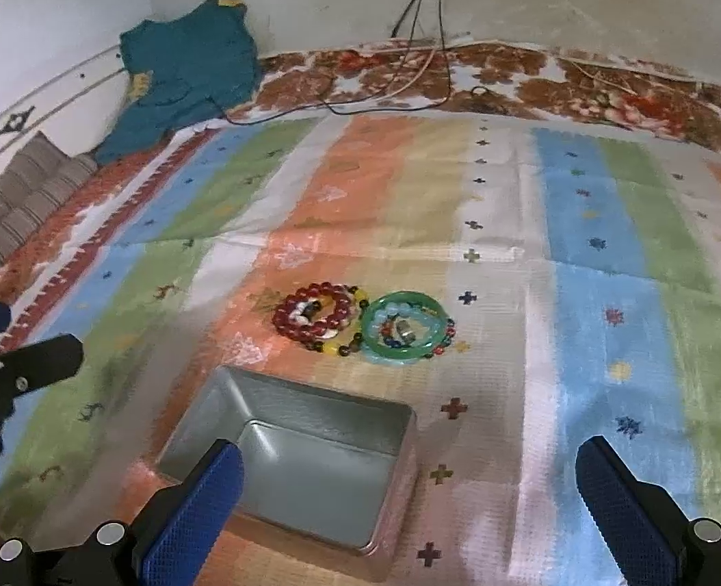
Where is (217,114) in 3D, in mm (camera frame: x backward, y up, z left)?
(-880, 415, 340)

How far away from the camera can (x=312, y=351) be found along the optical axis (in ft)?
1.193

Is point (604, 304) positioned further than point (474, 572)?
Yes

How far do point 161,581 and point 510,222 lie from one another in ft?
1.526

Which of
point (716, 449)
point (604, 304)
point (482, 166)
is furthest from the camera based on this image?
point (482, 166)

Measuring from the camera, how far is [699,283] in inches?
13.81

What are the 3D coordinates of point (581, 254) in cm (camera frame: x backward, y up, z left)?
(-40.2, 4.5, -23.2)

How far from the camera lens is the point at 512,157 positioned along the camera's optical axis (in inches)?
22.51

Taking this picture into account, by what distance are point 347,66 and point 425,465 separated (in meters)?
0.963

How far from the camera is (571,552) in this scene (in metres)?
0.197

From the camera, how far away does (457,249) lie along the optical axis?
42.6 centimetres

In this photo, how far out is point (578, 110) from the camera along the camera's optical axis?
0.703m

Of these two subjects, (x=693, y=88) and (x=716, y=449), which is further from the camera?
(x=693, y=88)

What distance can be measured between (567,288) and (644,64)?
0.841 metres

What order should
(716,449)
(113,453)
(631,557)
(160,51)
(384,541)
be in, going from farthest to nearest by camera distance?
(160,51), (113,453), (716,449), (384,541), (631,557)

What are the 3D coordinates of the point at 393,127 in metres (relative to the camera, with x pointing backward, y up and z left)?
(-0.681, 0.283, -0.050)

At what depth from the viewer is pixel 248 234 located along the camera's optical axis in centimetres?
49.6

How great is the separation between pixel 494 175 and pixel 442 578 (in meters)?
0.487

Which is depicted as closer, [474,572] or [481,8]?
[474,572]

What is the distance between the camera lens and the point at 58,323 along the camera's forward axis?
1.442 ft

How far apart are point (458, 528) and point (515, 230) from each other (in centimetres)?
32.8

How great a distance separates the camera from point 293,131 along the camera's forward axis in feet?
2.381

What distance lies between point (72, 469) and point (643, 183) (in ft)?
2.533
